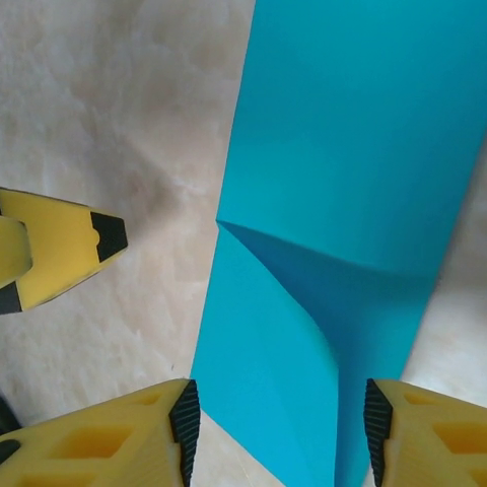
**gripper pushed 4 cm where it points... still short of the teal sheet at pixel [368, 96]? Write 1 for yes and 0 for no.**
1

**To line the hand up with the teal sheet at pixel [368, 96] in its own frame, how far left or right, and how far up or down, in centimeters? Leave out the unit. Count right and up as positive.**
+2.9, +6.0

